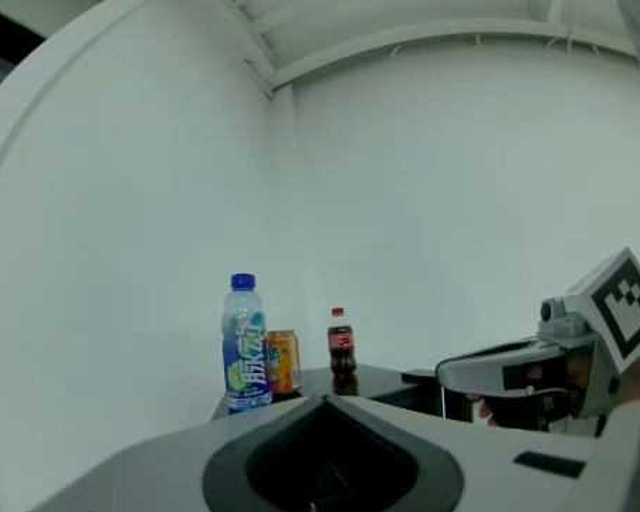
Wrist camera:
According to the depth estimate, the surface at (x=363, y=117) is 105 centimeters from the camera.
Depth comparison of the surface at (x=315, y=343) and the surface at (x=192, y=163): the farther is the surface at (x=315, y=343).
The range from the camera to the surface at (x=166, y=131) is 54 centimeters.
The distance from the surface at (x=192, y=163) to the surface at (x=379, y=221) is 73 centimeters.
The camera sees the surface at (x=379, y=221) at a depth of 88 centimeters.
